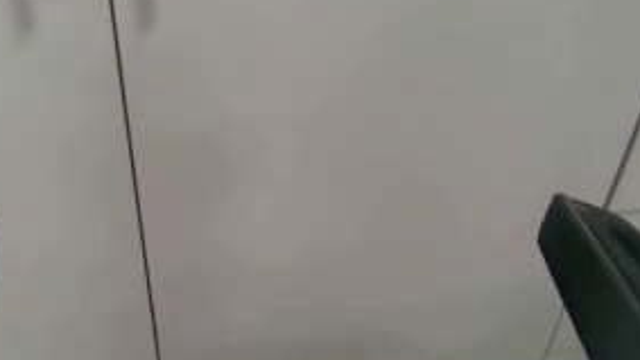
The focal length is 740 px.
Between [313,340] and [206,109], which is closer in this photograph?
[206,109]

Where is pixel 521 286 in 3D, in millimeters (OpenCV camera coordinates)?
(194, 106, 753)

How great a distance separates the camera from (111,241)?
2.064 ft

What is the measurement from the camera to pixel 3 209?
0.59 m

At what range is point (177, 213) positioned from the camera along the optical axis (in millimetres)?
623

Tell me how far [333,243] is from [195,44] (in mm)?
233

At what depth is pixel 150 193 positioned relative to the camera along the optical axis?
1.983ft

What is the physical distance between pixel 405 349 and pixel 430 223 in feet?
0.59

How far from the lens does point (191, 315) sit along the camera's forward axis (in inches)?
27.73

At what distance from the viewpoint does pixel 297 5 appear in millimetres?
528

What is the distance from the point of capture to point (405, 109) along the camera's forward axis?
597 millimetres

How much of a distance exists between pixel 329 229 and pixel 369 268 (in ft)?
0.22

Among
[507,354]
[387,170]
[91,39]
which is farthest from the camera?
[507,354]

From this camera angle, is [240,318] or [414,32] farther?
[240,318]

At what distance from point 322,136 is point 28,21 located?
0.779ft

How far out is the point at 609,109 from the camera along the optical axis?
2.074 feet

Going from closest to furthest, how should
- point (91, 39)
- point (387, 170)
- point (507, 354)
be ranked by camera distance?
point (91, 39), point (387, 170), point (507, 354)

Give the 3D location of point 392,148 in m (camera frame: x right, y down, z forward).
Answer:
(0.056, -0.025, 0.619)

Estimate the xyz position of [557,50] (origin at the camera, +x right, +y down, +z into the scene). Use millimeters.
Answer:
(172, -93, 588)

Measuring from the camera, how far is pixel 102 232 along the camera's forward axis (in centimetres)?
62.2

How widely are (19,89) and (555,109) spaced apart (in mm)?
415

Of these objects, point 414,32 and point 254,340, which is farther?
point 254,340

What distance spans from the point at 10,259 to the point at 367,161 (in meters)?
0.32
